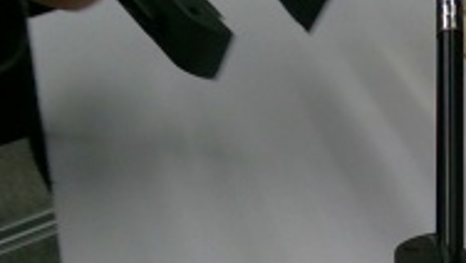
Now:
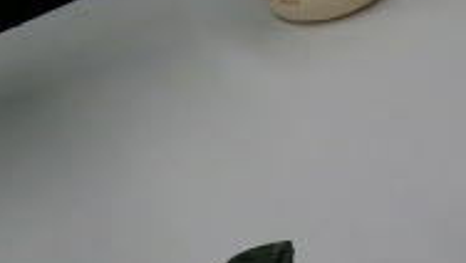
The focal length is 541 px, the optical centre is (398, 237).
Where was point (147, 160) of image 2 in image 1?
[305, 197]
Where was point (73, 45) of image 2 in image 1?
[232, 11]
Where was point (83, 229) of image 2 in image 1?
out of view
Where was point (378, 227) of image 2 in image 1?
out of view
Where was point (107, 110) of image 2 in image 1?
[266, 114]
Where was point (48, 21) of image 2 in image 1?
out of view
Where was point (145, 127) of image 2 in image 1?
[304, 152]
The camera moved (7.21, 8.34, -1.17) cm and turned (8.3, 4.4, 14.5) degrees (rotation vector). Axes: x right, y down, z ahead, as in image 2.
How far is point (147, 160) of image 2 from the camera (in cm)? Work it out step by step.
In image 1: (305, 197)
Lens distortion: small
Corrected for the turn = (305, 197) rotated by (-8.3, -4.4, -14.5) degrees = (264, 305)
Disparity in y = 305 - 160 = 145 px
Pixels from centre = 305 - 237 = 68 px
Depth = (focal length * move down - pixels from centre * move ahead) / disparity = (541 * 8.34 - 68 * (-1.17)) / 145 = (4511.94 - (-79.56)) / 145 = 4591.5 / 145 = 31.7 cm
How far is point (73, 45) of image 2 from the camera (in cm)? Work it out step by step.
In image 1: (232, 11)
Lens distortion: small
Corrected for the turn = (232, 11) rotated by (-8.3, -4.4, -14.5) degrees = (152, 145)
Disparity in y = 145 - 45 = 100 px
Pixels from centre = 145 - 237 = -92 px
Depth = (focal length * move down - pixels from centre * move ahead) / disparity = (541 * 8.34 - (-92) * (-1.17)) / 100 = (4511.94 - 107.64) / 100 = 4404.3 / 100 = 44.0 cm
